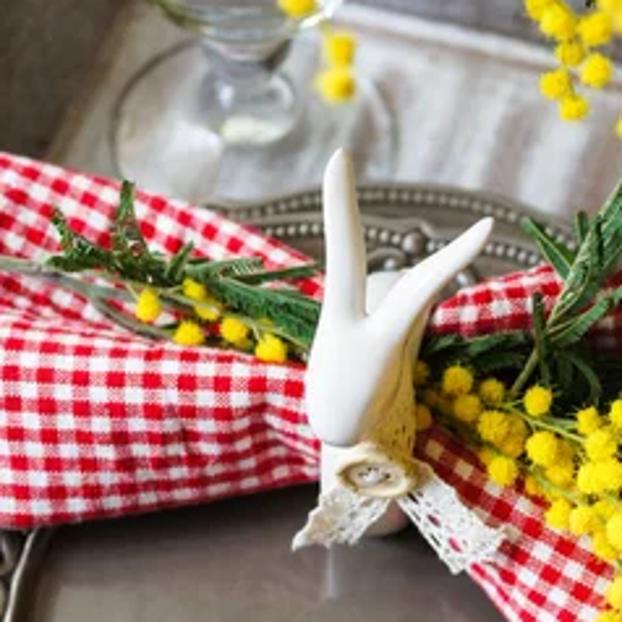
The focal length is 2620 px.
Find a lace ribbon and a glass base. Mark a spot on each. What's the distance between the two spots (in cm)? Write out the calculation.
Lace ribbon: at (419, 508), depth ≈ 59.2 cm
Glass base: at (244, 129), depth ≈ 75.3 cm
Offset across the image ≈ 11.4 cm
Depth offset = 75.3 - 59.2 = 16.1 cm
Distance = √(offset across the image² + depth offset²) = √(11.4² + 16.1²) = 19.7 cm
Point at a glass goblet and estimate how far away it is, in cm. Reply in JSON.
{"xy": [231, 16], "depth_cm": 68.7}
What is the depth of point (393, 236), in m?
0.671
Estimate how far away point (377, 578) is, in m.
0.621
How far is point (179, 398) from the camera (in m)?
0.600
